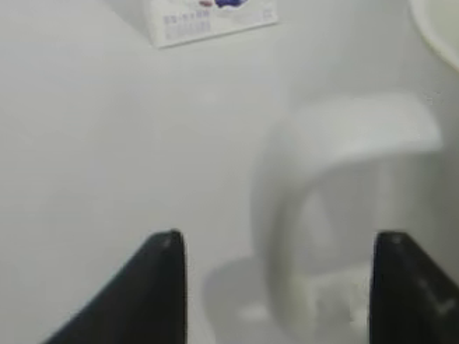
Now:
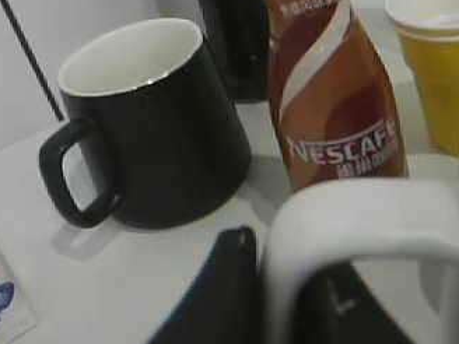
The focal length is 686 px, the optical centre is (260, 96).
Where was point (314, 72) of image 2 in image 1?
out of view
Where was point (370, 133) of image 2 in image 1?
out of view
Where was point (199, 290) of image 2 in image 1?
on the gripper
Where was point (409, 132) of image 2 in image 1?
out of view
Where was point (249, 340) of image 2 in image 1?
on the gripper
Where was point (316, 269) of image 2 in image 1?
on the gripper
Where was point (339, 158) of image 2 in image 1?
out of view
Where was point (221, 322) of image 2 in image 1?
on the gripper
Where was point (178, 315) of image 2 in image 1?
on the gripper
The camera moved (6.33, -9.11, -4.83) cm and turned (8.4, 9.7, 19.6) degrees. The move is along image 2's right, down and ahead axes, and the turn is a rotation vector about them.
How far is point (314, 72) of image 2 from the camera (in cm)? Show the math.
Match in image 1: out of view, so can't triangulate
Depth by eye ≈ 28.1 cm
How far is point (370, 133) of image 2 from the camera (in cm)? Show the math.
Match in image 1: out of view, so can't triangulate
Depth by eye ≈ 29.3 cm
